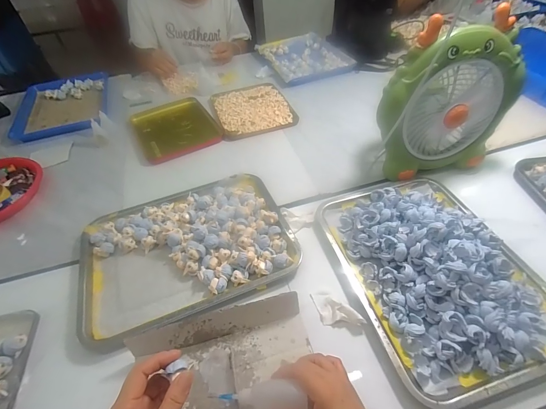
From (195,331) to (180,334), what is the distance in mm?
20

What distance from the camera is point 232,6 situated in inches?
45.64

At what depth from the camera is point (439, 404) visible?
0.346m

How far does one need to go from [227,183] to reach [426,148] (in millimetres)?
405

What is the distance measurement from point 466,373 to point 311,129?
604 millimetres

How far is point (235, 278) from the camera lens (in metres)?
0.473

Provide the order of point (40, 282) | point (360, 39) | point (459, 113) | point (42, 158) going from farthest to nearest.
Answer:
1. point (360, 39)
2. point (42, 158)
3. point (40, 282)
4. point (459, 113)

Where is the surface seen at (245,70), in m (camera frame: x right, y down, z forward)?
(-0.098, -0.477, 1.068)

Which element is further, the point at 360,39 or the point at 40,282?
the point at 360,39

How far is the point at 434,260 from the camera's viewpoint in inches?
16.64

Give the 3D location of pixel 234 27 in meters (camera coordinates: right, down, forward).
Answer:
(-0.157, -0.719, 1.219)

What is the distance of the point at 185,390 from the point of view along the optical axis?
12.11 inches

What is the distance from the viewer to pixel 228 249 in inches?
20.01

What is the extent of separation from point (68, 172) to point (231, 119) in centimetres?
41.1

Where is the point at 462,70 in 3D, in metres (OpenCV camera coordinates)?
(0.374, -0.264, 0.592)

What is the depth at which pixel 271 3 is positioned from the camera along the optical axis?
210.4 cm

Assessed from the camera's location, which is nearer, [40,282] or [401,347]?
[401,347]

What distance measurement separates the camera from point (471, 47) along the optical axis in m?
0.473

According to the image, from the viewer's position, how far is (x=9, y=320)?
455 millimetres

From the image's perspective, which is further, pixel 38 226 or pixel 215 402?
pixel 38 226

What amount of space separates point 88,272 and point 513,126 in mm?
972

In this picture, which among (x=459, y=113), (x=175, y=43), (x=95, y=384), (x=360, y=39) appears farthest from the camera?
(x=175, y=43)

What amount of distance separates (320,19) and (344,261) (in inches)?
84.14
